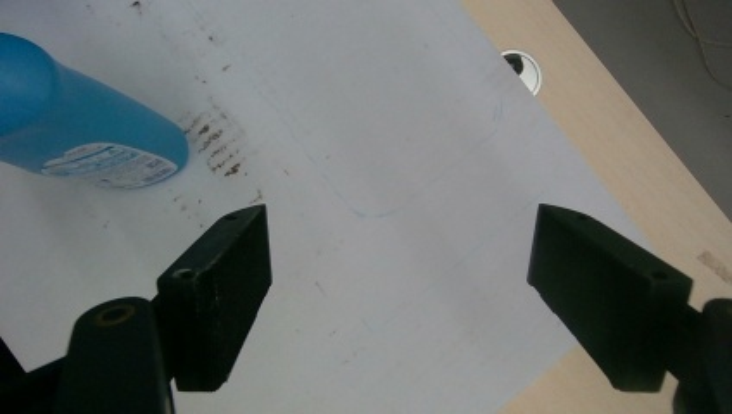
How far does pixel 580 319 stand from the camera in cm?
8.3

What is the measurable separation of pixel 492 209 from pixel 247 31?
0.912ft

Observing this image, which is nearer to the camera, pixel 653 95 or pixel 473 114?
pixel 473 114

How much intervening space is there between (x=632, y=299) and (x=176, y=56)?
0.383 meters

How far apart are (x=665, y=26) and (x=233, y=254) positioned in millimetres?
1604

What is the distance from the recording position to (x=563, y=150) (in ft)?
1.147

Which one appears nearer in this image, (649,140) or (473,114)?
(473,114)

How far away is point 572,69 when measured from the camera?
382mm

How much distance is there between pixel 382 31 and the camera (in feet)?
1.146

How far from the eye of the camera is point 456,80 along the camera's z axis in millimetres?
349

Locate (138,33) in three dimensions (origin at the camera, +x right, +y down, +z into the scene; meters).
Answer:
(-0.207, -0.159, 0.341)

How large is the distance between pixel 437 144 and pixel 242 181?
17.9 cm

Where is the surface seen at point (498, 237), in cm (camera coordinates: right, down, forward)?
(12.0, 2.8, 33.9)

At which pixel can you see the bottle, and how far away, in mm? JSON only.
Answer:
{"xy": [78, 121], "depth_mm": 202}

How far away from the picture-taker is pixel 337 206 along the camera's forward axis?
33.4cm

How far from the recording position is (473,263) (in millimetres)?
336

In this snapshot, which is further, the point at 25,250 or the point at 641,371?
the point at 25,250

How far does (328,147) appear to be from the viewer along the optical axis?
339 mm
